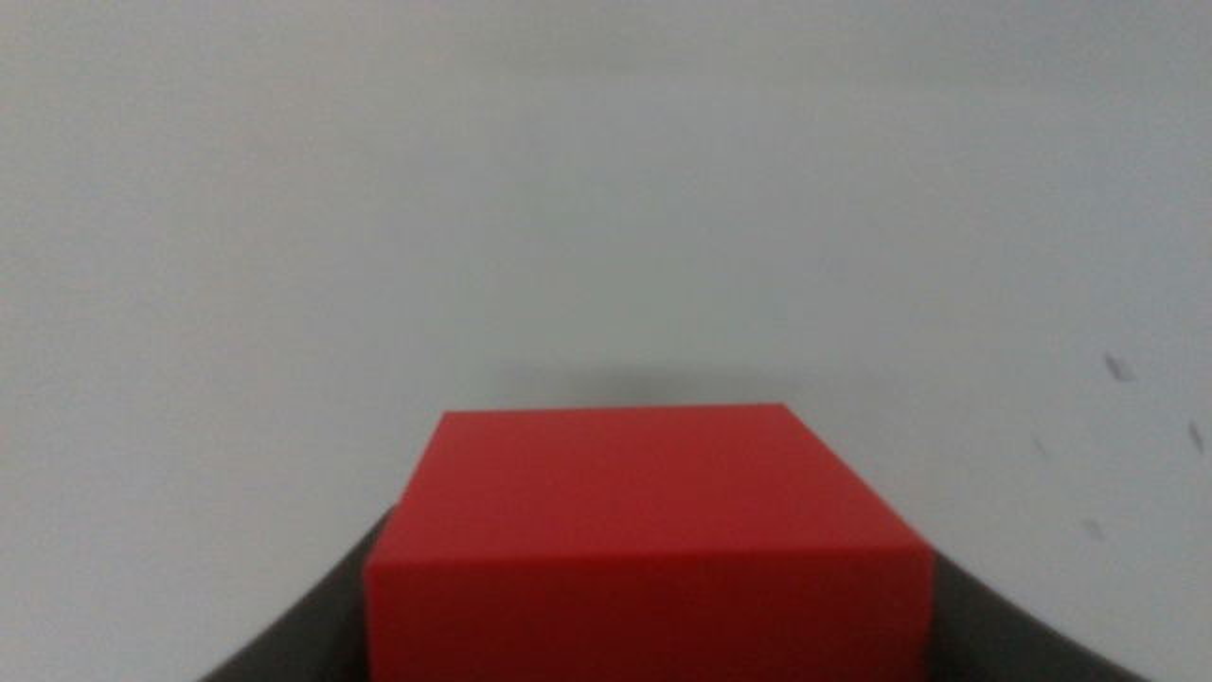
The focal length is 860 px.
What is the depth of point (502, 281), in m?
0.246
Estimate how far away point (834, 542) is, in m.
0.105
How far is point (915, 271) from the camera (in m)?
0.252
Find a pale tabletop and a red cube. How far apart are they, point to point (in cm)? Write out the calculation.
Pale tabletop: at (570, 228), depth ≈ 24.7 cm
Red cube: at (648, 540), depth ≈ 9.1 cm
Difference across the image ≈ 5.7 cm
Depth difference = 24.7 − 9.1 = 15.6 cm
Total distance = √(difference across the image² + depth difference²) = √(5.7² + 15.6²) = 16.6 cm
